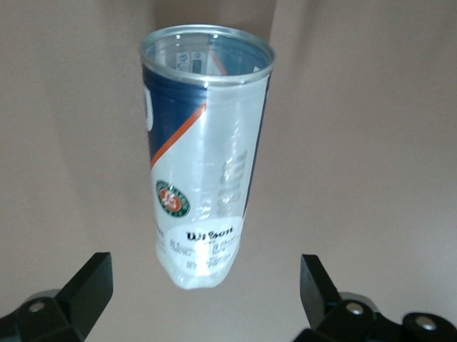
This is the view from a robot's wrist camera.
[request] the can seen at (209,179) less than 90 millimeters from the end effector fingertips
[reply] yes
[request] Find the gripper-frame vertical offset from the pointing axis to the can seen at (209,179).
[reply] up 42 millimeters
